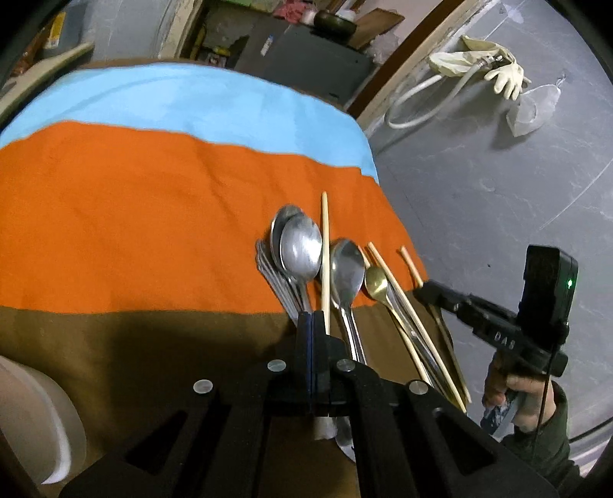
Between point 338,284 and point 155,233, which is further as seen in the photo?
point 338,284

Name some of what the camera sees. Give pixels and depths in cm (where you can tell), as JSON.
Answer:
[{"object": "long chopstick", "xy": [325, 261], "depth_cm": 17.4}, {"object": "gold spoon", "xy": [376, 282], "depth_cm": 19.6}, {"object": "white bowl", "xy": [31, 414]}]

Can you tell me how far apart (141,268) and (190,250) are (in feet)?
0.117

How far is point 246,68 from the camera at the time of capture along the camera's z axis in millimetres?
891

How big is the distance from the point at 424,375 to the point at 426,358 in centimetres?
1.7

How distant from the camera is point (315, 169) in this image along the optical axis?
25.4cm

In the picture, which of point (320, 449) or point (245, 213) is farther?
point (245, 213)

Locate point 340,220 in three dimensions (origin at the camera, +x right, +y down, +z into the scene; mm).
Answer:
(33, -38, 235)

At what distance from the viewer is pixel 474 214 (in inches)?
22.42

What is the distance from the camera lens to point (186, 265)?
13.5 cm

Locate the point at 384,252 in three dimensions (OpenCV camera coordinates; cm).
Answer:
(8.3, -0.6, 24.5)

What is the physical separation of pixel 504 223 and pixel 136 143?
0.787m

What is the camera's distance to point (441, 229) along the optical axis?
0.675 m

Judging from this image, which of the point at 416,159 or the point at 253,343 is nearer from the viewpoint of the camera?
the point at 253,343

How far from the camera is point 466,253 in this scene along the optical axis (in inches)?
23.75

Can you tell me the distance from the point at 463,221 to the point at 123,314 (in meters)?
0.785

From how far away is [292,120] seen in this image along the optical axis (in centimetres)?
26.9

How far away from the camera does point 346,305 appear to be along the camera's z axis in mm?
169
